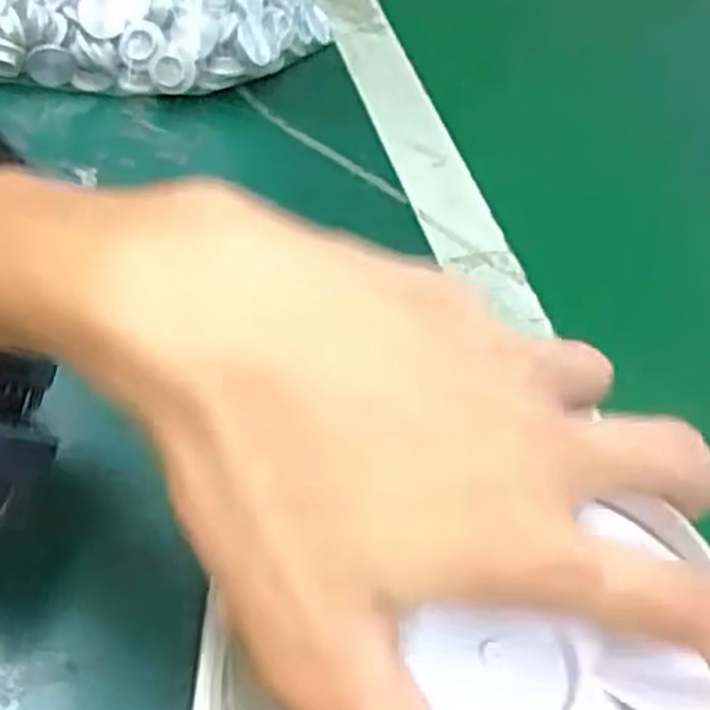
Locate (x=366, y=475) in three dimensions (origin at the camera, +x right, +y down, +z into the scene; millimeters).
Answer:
(1, 23, 170)

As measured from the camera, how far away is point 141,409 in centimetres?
16.4

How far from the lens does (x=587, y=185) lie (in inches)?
44.95

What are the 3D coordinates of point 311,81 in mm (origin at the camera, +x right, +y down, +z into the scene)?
(-25, -159, 476)

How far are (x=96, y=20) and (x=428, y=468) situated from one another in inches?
13.08

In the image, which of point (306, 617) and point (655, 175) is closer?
point (306, 617)

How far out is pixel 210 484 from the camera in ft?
0.539

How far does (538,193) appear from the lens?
3.878 feet

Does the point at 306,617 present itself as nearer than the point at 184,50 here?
Yes

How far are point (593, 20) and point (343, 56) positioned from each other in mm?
624

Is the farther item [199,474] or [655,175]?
[655,175]

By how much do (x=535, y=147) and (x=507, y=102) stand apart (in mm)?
73

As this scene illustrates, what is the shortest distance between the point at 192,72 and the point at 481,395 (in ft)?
0.976

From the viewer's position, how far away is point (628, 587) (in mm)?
198

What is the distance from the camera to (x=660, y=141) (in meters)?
1.052

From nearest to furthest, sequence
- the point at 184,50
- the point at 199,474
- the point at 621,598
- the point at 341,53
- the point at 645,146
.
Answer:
the point at 199,474 → the point at 621,598 → the point at 184,50 → the point at 341,53 → the point at 645,146

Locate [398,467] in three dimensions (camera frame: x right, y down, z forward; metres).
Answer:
(0.007, 0.021, 0.173)

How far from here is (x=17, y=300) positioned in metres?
0.176

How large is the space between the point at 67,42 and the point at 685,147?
0.820m

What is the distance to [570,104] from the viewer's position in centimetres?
110.2

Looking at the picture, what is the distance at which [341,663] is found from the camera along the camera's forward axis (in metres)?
0.167

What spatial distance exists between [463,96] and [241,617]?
1062 mm

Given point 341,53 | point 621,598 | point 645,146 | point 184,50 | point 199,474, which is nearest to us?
point 199,474
